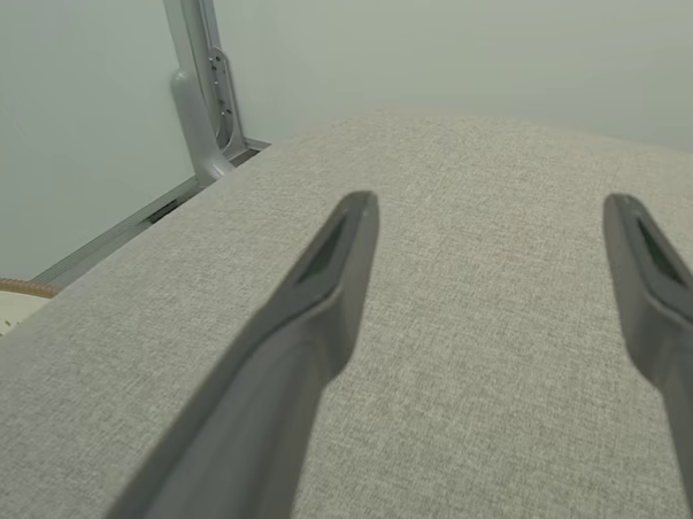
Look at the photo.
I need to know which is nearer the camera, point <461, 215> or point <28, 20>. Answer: point <461, 215>
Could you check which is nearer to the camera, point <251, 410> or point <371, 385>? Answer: point <251, 410>
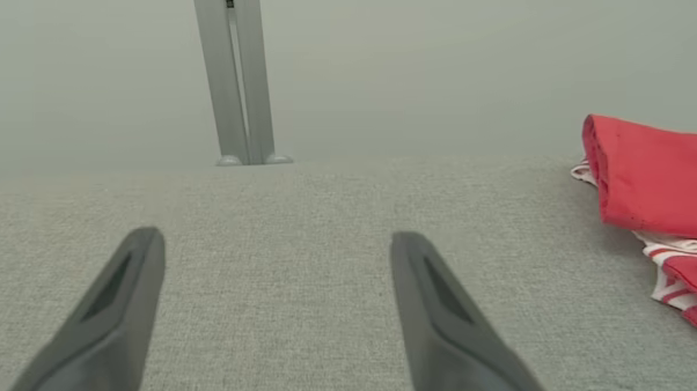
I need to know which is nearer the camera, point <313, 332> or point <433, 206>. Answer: point <313, 332>
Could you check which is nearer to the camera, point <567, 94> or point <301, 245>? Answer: point <301, 245>
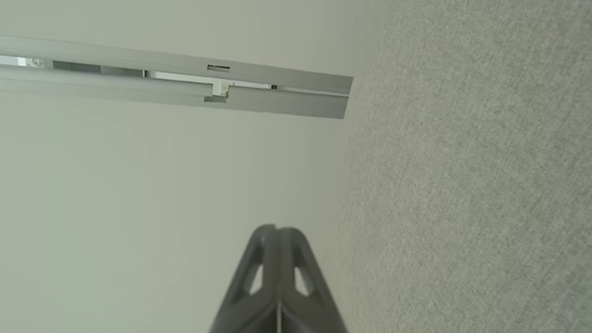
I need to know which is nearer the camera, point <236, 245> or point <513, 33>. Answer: point <513, 33>
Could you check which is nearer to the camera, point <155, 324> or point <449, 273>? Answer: point <449, 273>
